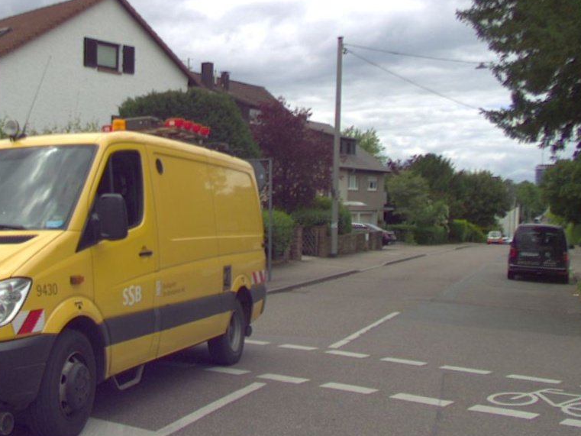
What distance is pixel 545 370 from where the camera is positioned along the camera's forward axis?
9766 millimetres

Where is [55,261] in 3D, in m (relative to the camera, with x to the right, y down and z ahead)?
(-1.59, 0.29, 5.00)

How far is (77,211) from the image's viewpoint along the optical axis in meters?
6.71

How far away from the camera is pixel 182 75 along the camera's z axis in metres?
30.4

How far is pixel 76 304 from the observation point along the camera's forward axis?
5150 mm

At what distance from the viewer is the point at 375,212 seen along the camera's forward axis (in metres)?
61.2

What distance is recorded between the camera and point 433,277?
28000 millimetres

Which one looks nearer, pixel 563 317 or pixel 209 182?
pixel 209 182

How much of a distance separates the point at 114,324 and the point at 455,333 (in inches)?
323

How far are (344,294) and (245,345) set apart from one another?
1134cm

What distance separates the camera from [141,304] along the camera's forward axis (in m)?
6.07

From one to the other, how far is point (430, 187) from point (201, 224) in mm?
68746

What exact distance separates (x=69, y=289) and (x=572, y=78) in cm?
1155

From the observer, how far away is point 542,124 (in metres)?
14.6

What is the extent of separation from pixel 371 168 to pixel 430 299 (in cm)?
5223

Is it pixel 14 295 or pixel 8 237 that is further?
pixel 8 237

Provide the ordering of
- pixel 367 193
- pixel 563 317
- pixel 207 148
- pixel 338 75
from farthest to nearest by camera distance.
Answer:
pixel 367 193
pixel 338 75
pixel 563 317
pixel 207 148

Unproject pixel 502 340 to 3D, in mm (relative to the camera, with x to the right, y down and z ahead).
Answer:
(3041, 1776, 12262)

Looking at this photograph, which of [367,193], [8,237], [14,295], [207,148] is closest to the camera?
[14,295]

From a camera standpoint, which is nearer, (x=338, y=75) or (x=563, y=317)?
(x=563, y=317)

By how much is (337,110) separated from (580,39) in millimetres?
20448

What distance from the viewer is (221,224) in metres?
8.11

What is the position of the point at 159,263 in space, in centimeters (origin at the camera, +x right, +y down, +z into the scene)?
(-112, 38, 647)
